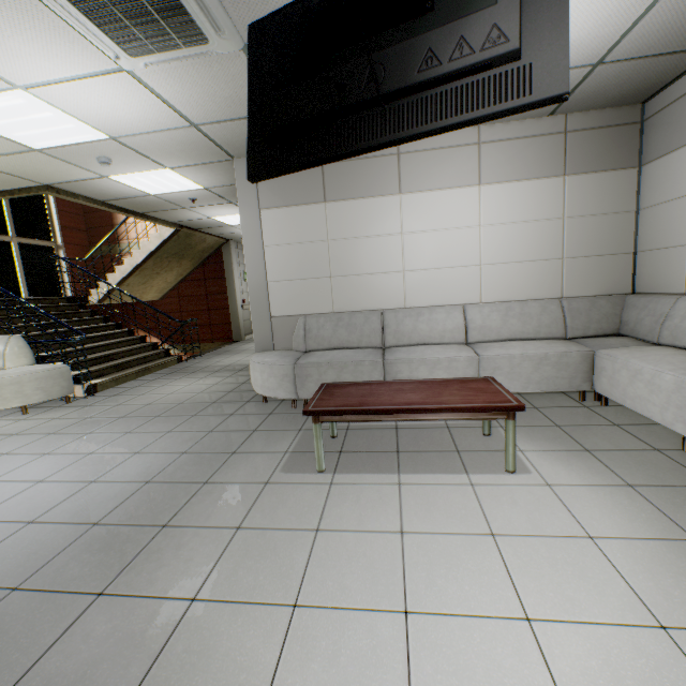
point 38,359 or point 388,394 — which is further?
point 38,359

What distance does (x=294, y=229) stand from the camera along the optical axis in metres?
4.76

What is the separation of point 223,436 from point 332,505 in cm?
174

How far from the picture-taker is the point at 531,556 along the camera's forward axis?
1745 millimetres

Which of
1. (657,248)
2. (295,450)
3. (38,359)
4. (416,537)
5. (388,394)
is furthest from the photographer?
(38,359)

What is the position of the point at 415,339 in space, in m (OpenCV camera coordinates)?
(0.95, -0.05, 4.50)

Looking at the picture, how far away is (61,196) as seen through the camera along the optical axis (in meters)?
5.45

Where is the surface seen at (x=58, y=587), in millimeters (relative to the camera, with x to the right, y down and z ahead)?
(-1468, 1264, 1770)

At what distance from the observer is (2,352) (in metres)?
5.17

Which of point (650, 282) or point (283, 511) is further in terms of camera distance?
point (650, 282)

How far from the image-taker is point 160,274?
9984mm

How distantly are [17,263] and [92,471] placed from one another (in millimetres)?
9963

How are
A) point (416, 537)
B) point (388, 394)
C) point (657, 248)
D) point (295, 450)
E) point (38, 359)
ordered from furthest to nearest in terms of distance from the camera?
1. point (38, 359)
2. point (657, 248)
3. point (295, 450)
4. point (388, 394)
5. point (416, 537)

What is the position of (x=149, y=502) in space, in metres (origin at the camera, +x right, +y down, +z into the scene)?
(-1.40, 1.15, 2.48)

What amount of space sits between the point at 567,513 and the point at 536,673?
3.43 feet

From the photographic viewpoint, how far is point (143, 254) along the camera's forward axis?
8617mm

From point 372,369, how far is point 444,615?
8.82 feet

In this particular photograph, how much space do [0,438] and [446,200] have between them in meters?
6.10

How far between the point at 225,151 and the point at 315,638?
5010mm

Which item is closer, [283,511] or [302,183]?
[283,511]

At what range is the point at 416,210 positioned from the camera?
451 cm

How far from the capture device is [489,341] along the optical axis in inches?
173

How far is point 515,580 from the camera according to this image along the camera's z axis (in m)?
1.62
